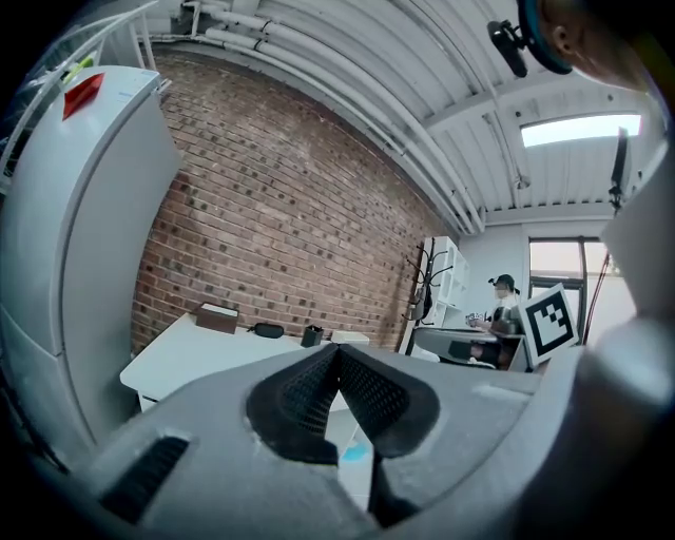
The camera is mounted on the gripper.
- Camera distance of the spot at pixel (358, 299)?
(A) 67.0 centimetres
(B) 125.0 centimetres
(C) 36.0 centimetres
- B
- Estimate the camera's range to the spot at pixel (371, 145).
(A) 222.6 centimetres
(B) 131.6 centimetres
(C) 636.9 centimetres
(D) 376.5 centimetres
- B
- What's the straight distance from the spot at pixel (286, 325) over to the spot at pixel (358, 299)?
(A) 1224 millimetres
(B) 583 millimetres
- B
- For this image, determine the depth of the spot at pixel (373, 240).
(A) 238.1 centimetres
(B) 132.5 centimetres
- B
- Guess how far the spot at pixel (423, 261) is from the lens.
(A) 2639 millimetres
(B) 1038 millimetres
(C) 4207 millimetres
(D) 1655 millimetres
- D
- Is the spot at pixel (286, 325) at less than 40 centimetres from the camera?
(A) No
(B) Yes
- A
